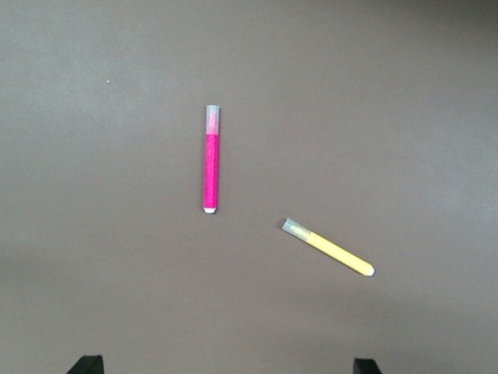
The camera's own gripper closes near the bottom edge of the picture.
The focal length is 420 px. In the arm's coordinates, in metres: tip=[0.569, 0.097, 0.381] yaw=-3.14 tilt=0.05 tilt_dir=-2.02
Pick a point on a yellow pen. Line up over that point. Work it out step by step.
Yellow pen: pixel (292, 226)
Spot straight below the gripper: (244, 239)
Gap right in the image ≈ 0.062 m
Gap up in the image ≈ 0.016 m
Image right, in the arm's axes = (cos(yaw), sin(yaw)) = (cos(-3.14), sin(-3.14)) = (-1.000, -0.002)
Image up, in the arm's axes = (-sin(yaw), cos(yaw)) = (0.002, -1.000)
Move = gap right * image right + gap up * image up = 0.062 * (-1.000, -0.002) + 0.016 * (0.002, -1.000) = (-0.062, -0.016) m
Goal = tip + move = (0.569, 0.097) + (-0.062, -0.016) = (0.507, 0.081) m
Distance to move = sqrt((-0.062)^2 + (-0.016)^2) = 0.064 m
Lined up before moving (within 0.02 m)? 0.064 >= 0.02, so no
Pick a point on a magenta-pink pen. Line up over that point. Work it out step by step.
Magenta-pink pen: pixel (211, 109)
Spot straight below the gripper: (244, 239)
Gap right in the image ≈ -0.039 m
Gap up in the image ≈ 0.164 m
Image right, in the arm's axes = (cos(yaw), sin(yaw)) = (cos(-3.14), sin(-3.14)) = (-1.000, -0.002)
Image up, in the arm's axes = (-sin(yaw), cos(yaw)) = (0.002, -1.000)
Move = gap right * image right + gap up * image up = -0.039 * (-1.000, -0.002) + 0.164 * (0.002, -1.000) = (0.039, -0.164) m
Goal = tip + move = (0.569, 0.097) + (0.039, -0.164) = (0.608, -0.067) m
Distance to move = sqrt(0.039^2 + (-0.164)^2) = 0.169 m
Lined up before moving (within 0.02 m)? 0.169 >= 0.02, so no
